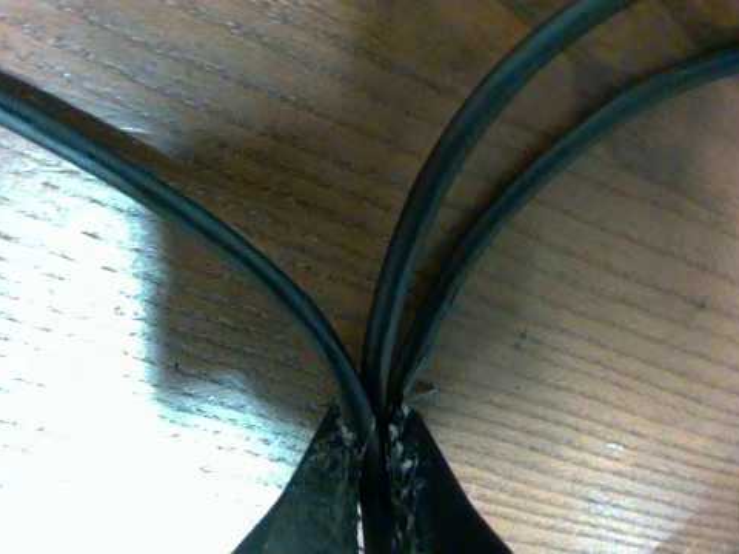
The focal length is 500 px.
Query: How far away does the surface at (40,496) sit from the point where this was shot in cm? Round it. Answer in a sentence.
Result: It's 9 centimeters away.
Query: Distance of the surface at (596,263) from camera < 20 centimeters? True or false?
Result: true
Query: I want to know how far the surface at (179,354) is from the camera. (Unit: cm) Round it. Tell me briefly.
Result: Maybe 9 centimeters.
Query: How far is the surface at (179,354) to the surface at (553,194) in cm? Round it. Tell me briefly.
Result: Roughly 7 centimeters.
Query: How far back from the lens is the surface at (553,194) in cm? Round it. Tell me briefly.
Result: 9 centimeters from the camera.
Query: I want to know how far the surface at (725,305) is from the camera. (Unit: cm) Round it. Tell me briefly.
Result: 10 centimeters from the camera.
